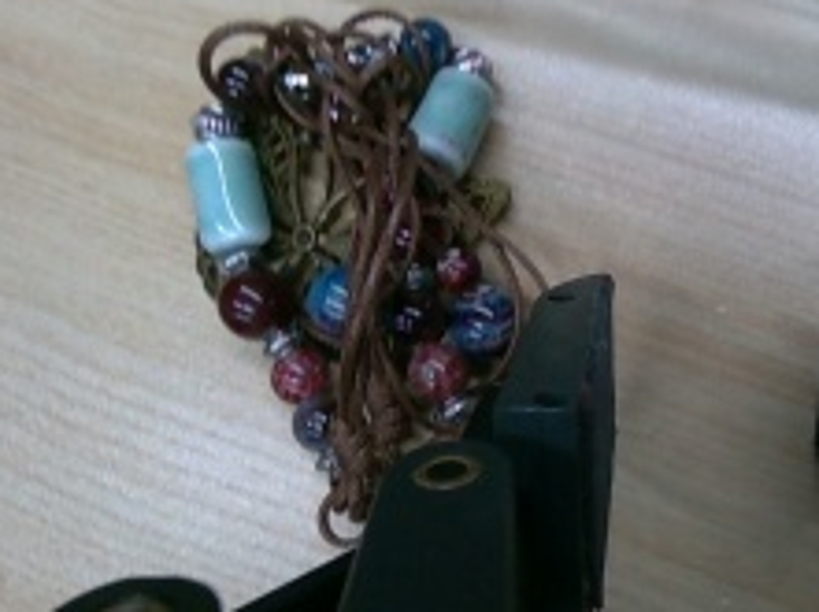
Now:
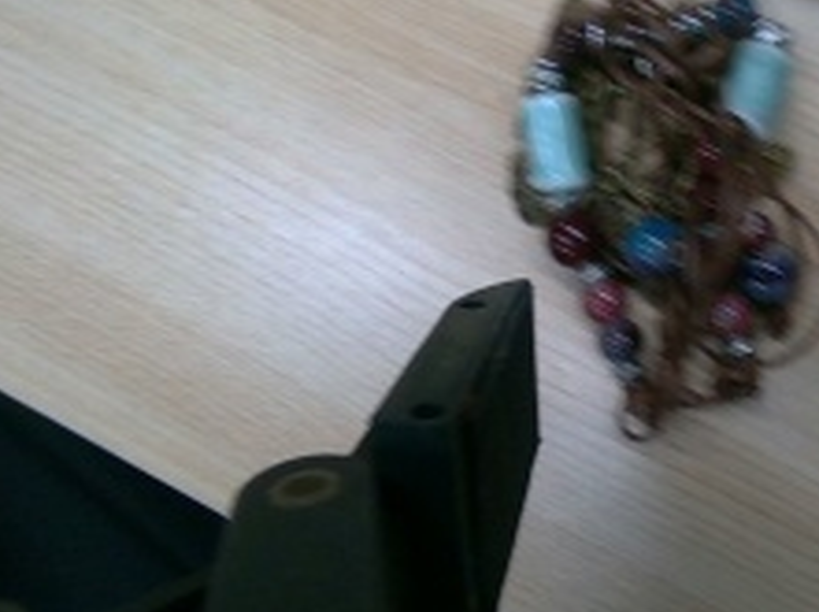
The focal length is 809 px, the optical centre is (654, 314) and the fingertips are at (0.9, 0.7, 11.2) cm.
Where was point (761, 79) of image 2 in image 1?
[449, 101]
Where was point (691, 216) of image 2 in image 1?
[383, 259]
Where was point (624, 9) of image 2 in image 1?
[291, 39]
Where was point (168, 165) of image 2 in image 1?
out of view
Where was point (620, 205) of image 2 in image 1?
[317, 265]
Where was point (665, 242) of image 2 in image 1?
[352, 291]
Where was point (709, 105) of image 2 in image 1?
[387, 129]
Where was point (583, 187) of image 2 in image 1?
[261, 241]
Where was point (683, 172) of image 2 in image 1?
[369, 211]
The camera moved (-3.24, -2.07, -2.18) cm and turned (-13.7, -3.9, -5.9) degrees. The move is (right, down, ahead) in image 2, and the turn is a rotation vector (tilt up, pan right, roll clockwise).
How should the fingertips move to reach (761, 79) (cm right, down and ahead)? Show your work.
Same point in image 1: (449, 101)
Lens distortion: small
With the camera's turn undone = (449, 101) rotated by (13.7, 3.9, 5.9) degrees = (524, -139)
Shift in x = 524 - 761 = -237 px
Pixels from centre = 524 - 654 = -130 px
Depth = (focal length * move right - pixels from centre * move ahead) / shift = (809 * (-3.24) - (-130) * (-2.18)) / (-237) = (-2621.16 - 283.4) / (-237) = -2904.56 / (-237) = 12.3 cm
Right of the camera = (x - centre x) * depth / focal length = (761 - 654) * 12.3 / 809 = 1.6 cm
Down from the camera = (y - centre y) * depth / focal length = (79 - 314) * 12.3 / 809 = -3.6 cm
From the fingertips = (right, down, depth) - fingertips = (1.6, -3.6, 12.3) - (0.9, 0.7, 11.2) = (0.7, -4.3, 1.1) cm
Would the fingertips close on that exact spot? no
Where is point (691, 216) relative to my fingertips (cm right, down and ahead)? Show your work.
Same point in image 1: (383, 259)
Lens distortion: small
With the camera's turn undone = (383, 259) rotated by (13.7, 3.9, 5.9) degrees = (449, 35)
Shift in x = 449 - 691 = -242 px
Pixels from centre = 449 - 654 = -205 px
Depth = (focal length * move right - pixels from centre * move ahead) / shift = (809 * (-3.24) - (-205) * (-2.18)) / (-242) = (-2621.16 - 446.9) / (-242) = -3068.06 / (-242) = 12.7 cm
Right of the camera = (x - centre x) * depth / focal length = (691 - 654) * 12.7 / 809 = 0.6 cm
Down from the camera = (y - centre y) * depth / focal length = (216 - 314) * 12.7 / 809 = -1.5 cm
From the fingertips = (right, down, depth) - fingertips = (0.6, -1.5, 12.7) - (0.9, 0.7, 11.2) = (-0.3, -2.2, 1.5) cm
Would the fingertips close on that exact spot? no
